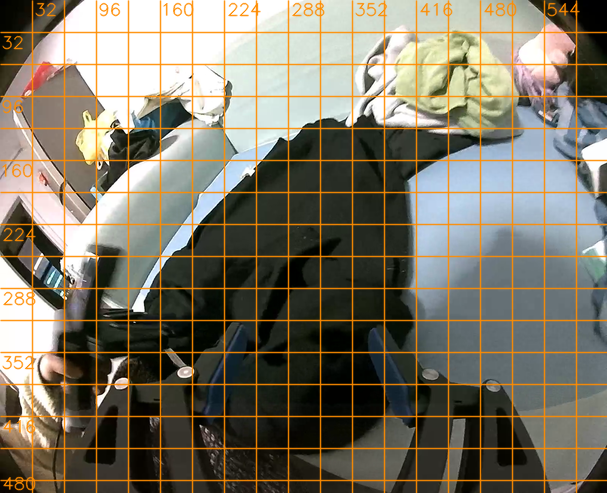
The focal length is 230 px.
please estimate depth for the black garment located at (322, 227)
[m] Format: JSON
{"estimate_m": 0.268}
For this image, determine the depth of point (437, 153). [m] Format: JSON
{"estimate_m": 0.256}
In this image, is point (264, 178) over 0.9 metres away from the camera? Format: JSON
{"estimate": false}
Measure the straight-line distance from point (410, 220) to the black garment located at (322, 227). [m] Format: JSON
{"estimate_m": 0.101}
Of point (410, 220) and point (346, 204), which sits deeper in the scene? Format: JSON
{"estimate": "point (346, 204)"}
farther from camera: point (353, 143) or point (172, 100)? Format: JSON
{"estimate": "point (172, 100)"}
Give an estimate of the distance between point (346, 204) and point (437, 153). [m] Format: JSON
{"estimate_m": 0.152}
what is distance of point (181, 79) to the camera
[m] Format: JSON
{"estimate_m": 0.466}
